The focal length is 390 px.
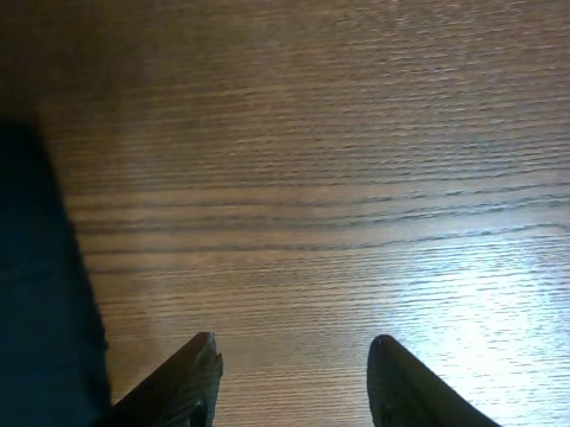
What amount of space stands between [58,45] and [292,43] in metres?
0.09

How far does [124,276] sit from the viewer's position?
6.91 inches

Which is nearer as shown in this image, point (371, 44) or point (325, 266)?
point (371, 44)

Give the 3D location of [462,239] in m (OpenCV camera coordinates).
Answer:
(0.077, 0.011, 0.166)

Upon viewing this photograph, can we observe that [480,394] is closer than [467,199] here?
No

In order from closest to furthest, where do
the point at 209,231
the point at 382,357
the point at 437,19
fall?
the point at 382,357, the point at 437,19, the point at 209,231

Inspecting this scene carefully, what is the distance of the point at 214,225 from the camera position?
16.7 cm

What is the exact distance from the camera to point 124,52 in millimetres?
148

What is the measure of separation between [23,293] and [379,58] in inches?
7.34

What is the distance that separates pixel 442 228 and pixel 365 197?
37 millimetres

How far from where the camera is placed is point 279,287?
0.17m

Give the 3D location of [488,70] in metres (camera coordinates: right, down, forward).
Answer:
(0.079, -0.055, 0.146)

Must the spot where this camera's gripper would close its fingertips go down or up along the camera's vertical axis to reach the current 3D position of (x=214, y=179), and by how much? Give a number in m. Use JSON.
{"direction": "up", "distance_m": 0.049}

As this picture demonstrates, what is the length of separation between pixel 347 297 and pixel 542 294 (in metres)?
0.09

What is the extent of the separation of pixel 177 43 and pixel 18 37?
0.201ft

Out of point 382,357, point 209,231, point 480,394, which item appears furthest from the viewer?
point 480,394

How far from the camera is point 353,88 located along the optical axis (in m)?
0.15

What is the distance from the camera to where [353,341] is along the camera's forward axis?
0.597 feet

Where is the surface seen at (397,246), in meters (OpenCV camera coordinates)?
(0.049, 0.014, 0.168)

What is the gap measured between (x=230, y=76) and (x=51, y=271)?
0.12 metres

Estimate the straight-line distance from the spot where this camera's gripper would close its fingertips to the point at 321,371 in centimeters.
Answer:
10.3

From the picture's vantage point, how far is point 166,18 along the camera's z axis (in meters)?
0.14

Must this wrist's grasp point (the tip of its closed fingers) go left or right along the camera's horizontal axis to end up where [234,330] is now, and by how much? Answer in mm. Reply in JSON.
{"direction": "left", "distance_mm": 25}

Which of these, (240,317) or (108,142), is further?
(240,317)

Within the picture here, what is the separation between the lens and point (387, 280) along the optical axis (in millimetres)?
172

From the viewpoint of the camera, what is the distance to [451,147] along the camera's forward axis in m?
0.15

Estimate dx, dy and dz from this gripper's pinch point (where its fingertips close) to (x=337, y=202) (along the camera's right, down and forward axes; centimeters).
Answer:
(2.1, -3.9, 6.8)
